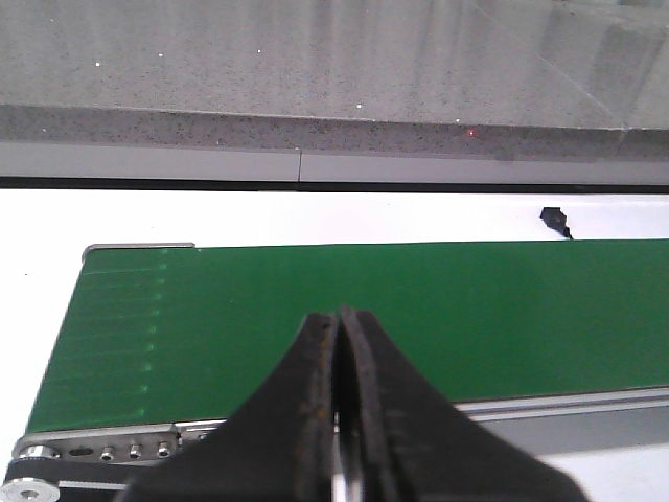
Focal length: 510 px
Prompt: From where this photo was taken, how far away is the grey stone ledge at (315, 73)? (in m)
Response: Roughly 0.649 m from the viewpoint.

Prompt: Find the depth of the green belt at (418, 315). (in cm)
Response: Its depth is about 36.9 cm.

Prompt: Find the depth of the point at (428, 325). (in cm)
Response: Estimated at 36.2 cm.

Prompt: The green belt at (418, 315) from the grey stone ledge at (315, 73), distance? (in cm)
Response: Just about 39.0 cm.

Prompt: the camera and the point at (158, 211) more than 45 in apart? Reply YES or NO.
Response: NO.

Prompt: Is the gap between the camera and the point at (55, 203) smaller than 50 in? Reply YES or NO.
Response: YES.

